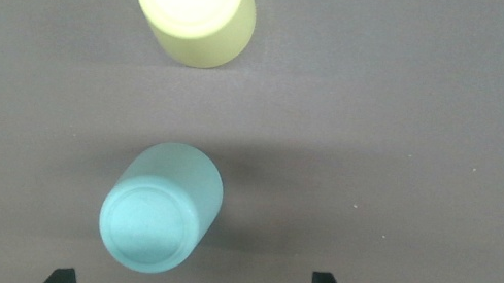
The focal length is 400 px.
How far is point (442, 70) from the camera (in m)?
0.286
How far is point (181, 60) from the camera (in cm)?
28.1
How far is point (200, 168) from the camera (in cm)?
26.9
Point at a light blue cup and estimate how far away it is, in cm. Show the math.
Position in the image: (163, 204)
Edge pixels: (120, 179), (202, 235)
Size in pixels = √((202 - 120)² + (235 - 179)²) = 99 px
True size ≈ 5.7 cm
Distance from the camera = focal length × true size / size in pixels = 400 × 5.7 / 99 = 23.0 cm
